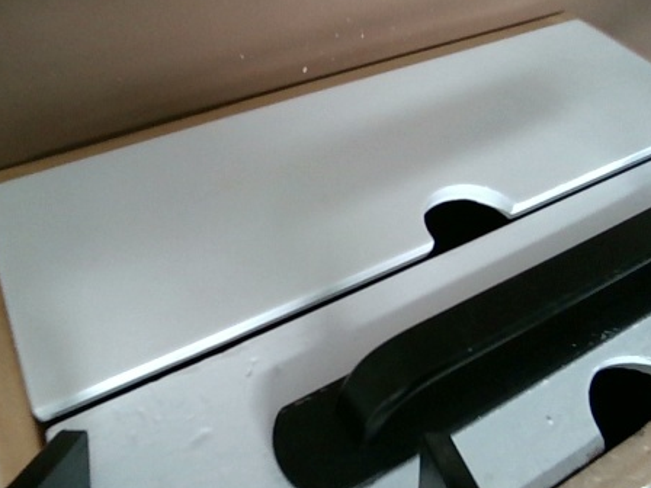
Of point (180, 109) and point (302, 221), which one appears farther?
point (180, 109)

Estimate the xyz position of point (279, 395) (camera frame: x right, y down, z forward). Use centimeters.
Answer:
(-1.4, 4.6, 17.1)

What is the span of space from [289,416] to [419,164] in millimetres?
121

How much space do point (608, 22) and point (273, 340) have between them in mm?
346

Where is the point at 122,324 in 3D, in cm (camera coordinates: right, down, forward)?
(-6.5, 2.6, 17.8)

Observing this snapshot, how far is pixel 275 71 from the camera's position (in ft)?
0.862

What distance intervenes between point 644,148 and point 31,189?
0.259 meters

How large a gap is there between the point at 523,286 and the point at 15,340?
161 mm

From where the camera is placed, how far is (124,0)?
201 mm

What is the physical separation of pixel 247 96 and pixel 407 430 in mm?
170

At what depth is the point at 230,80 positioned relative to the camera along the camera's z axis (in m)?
0.252

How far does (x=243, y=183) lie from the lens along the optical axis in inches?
8.78

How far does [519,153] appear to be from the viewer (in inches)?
9.76

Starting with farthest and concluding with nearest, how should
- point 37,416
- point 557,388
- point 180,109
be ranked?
point 180,109
point 557,388
point 37,416

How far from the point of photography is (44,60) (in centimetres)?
19.9

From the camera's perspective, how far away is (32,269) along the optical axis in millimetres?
188

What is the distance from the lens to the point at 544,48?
0.309m

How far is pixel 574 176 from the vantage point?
0.787 feet

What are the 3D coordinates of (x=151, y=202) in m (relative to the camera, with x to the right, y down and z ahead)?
(-0.067, -0.016, 0.212)

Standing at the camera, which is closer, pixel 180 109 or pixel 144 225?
pixel 144 225

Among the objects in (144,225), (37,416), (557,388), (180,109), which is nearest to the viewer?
(37,416)

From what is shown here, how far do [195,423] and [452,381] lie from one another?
7.9 centimetres

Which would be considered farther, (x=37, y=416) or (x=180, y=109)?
(x=180, y=109)
